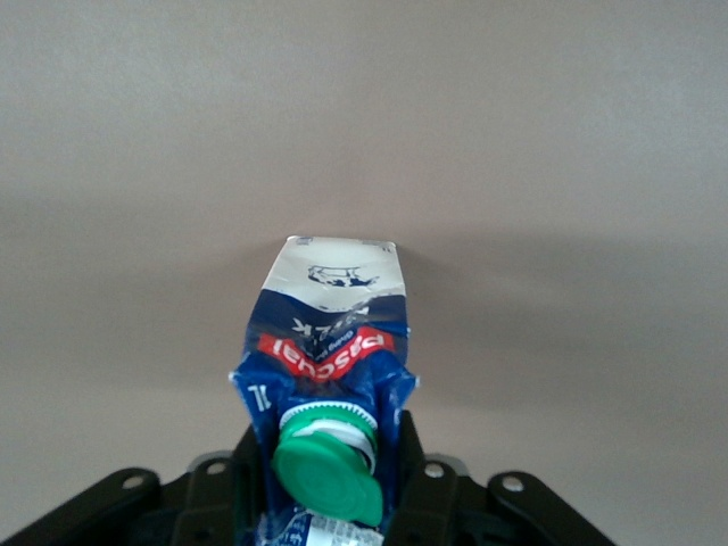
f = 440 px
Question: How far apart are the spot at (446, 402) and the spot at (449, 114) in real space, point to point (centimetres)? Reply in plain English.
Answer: Just about 21.2 cm.

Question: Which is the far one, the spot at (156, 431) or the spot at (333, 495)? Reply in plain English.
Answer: The spot at (156, 431) is farther.

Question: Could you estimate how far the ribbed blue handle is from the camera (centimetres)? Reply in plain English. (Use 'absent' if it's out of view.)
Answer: absent

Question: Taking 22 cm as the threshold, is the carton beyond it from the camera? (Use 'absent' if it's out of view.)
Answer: no

